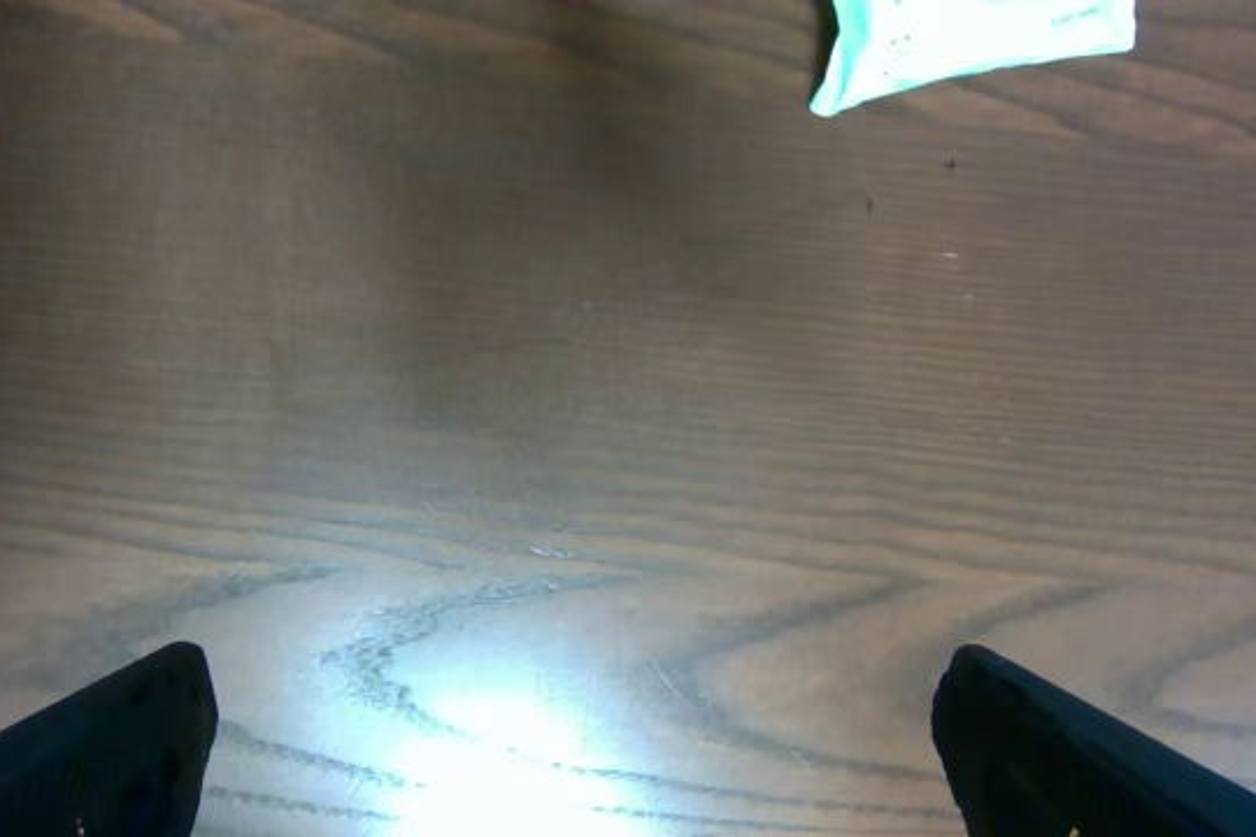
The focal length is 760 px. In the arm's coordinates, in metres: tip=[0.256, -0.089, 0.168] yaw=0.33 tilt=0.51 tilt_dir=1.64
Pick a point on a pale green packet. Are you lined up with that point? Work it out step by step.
Pale green packet: at (910, 43)
Spot straight below the gripper: (498, 529)
Gap right in the image ≈ 0.155 m
Gap up in the image ≈ 0.188 m
Image right, in the arm's axes = (cos(yaw), sin(yaw)) = (cos(0.33), sin(0.33)) = (0.946, 0.324)
Image up, in the arm's axes = (-sin(yaw), cos(yaw)) = (-0.324, 0.946)
Move = gap right × image right + gap up × image up = 0.155 × (0.946, 0.324) + 0.188 × (-0.324, 0.946) = (0.086, 0.228) m
Goal = tip + move = (0.256, -0.089) + (0.086, 0.228) = (0.342, 0.139) m
Length of the move = √(0.086² + 0.228²) = 0.244 m
Lined up (within 0.02 m)? 0.244 ≥ 0.02, so no
